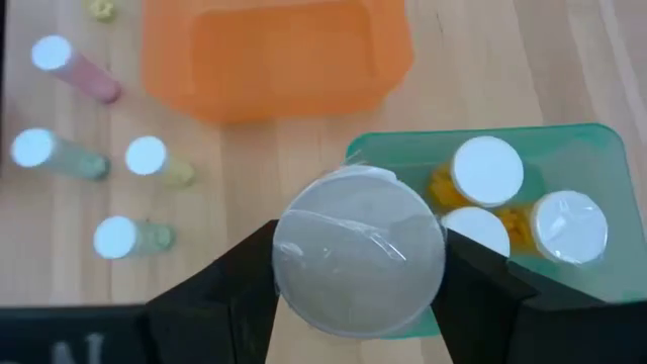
What's the distance from my viewpoint to point (x=396, y=95), in metres?
0.294
between point (x=622, y=82) and the lid @ (x=302, y=228) which is further from camera
point (x=622, y=82)
Depth estimate for the green bin @ (x=580, y=152), please. (in metres)
0.283
What is the depth value of the medicine bottle @ (x=360, y=251), in metres?
0.084
Which is the closer of the two, point (x=265, y=284) or point (x=155, y=292)?
point (x=265, y=284)
